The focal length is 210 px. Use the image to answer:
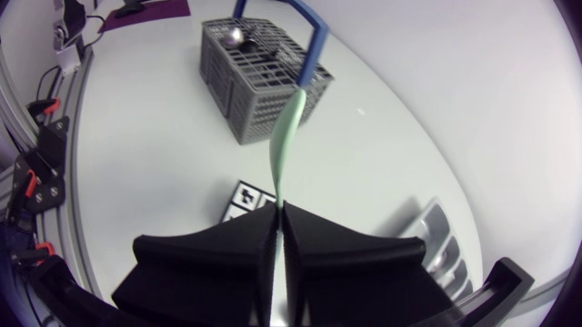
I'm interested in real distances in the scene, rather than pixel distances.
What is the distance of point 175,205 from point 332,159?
27.4cm

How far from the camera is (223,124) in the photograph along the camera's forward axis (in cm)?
34.2

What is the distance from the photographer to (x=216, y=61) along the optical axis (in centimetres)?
29.6

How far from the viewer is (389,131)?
19.31 inches

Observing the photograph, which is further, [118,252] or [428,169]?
[428,169]

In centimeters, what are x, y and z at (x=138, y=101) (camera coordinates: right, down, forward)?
(-27.0, -9.7, 31.1)

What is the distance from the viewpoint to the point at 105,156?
0.784ft

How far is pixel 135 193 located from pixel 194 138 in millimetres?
129

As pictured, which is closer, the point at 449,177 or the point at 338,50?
the point at 449,177

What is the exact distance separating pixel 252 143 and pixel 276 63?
0.441 ft

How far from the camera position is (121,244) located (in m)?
0.189

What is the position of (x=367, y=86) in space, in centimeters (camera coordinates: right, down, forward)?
(26.6, -20.8, 58.6)

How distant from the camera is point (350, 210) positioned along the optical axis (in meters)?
0.325

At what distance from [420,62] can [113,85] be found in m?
0.853

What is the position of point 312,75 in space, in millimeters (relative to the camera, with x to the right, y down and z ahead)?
(39, -102, 258)

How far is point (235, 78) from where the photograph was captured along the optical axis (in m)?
0.263

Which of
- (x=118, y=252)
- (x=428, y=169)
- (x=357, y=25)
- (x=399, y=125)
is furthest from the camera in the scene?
(x=357, y=25)

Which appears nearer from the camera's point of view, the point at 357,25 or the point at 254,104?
the point at 254,104

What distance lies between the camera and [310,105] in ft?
1.115

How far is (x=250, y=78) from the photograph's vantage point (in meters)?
0.246

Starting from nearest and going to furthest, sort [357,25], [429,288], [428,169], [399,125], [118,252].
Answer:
[429,288], [118,252], [428,169], [399,125], [357,25]

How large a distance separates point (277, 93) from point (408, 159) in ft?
1.296

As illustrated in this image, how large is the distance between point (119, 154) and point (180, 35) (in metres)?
0.392
